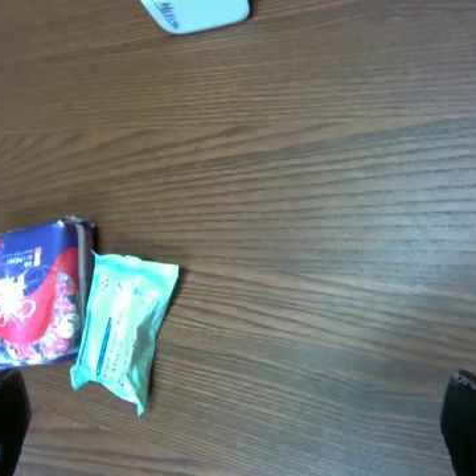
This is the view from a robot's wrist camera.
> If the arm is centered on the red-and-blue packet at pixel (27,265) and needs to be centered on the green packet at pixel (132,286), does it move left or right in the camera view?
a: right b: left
a
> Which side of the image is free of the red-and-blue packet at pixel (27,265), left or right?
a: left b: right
b
